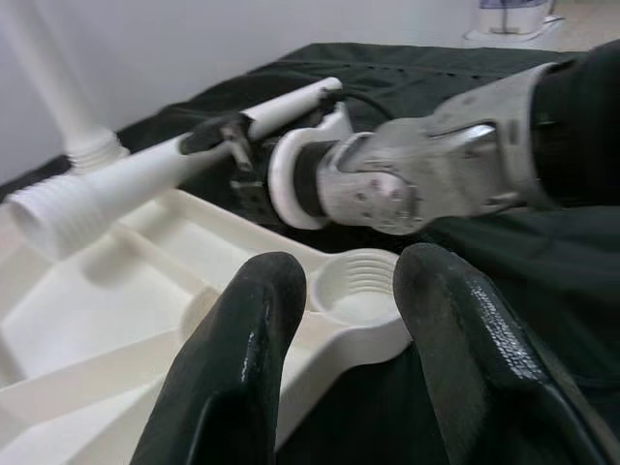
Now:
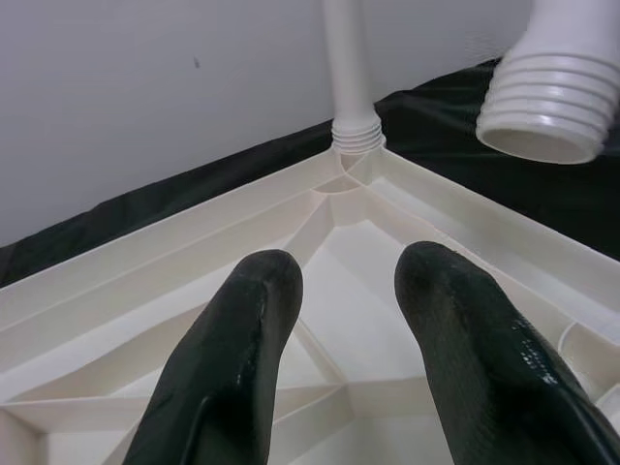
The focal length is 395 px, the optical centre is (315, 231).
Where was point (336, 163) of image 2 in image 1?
hidden
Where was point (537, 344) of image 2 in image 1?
on the gripper
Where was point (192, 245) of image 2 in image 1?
out of view
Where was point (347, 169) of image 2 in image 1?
hidden
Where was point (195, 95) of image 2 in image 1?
out of view
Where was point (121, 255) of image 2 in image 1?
out of view
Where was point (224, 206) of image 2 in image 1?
out of view
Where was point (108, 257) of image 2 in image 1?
out of view
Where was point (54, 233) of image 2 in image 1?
out of view
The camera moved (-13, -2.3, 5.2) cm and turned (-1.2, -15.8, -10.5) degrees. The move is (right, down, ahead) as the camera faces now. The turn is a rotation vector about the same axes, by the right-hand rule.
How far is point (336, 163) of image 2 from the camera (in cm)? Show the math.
Match in image 1: hidden, so can't triangulate
Depth by eye ≈ 35.9 cm
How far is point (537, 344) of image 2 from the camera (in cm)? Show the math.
Match in image 1: it moves with the camera, so can't triangulate
Depth by eye ≈ 6.1 cm
